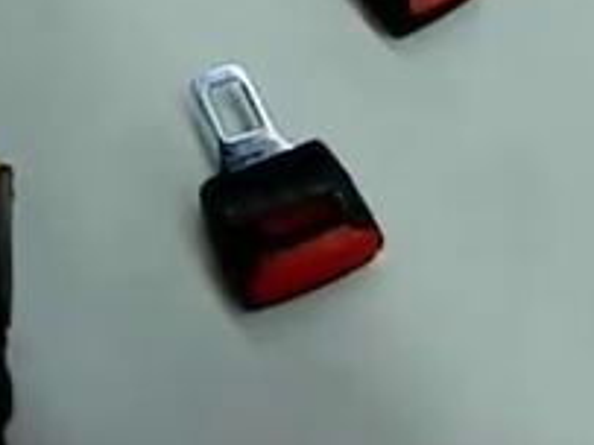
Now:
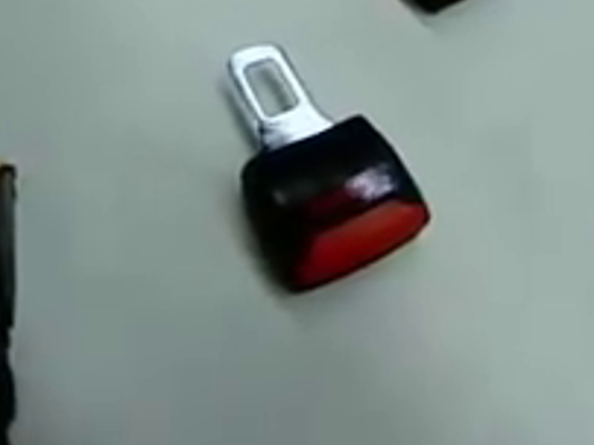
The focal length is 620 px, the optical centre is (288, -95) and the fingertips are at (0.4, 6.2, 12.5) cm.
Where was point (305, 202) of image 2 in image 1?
[260, 224]
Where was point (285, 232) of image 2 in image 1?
[240, 252]
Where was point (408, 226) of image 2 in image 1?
[361, 251]
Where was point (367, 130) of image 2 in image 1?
[323, 154]
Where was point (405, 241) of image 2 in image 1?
[359, 264]
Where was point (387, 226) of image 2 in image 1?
[340, 250]
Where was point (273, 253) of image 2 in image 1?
[229, 271]
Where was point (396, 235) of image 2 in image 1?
[349, 259]
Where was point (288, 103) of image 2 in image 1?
[250, 124]
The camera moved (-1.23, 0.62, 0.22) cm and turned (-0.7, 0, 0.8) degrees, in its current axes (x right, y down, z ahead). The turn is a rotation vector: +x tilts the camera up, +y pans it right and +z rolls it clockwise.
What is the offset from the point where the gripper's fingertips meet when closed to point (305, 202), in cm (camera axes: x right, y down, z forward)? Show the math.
Same point in image 1: (260, 224)
Lens distortion: too large to triangulate
Depth by eye ≈ 17.2 cm
Right of the camera ≈ 0.5 cm
Down from the camera ≈ 9.0 cm
From the fingertips = (right, down, depth) − fingertips = (0.5, 9.0, 17.2) − (0.4, 6.2, 12.5) = (0.1, 2.8, 4.7) cm
Between the fingers? no
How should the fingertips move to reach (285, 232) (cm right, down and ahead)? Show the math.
Same point in image 1: (240, 252)
Lens distortion: too large to triangulate
Depth by eye ≈ 16.9 cm
Right of the camera ≈ -0.1 cm
Down from the camera ≈ 9.9 cm
From the fingertips = (right, down, depth) − fingertips = (-0.1, 9.9, 16.9) − (0.4, 6.2, 12.5) = (-0.5, 3.7, 4.4) cm
Between the fingers? no
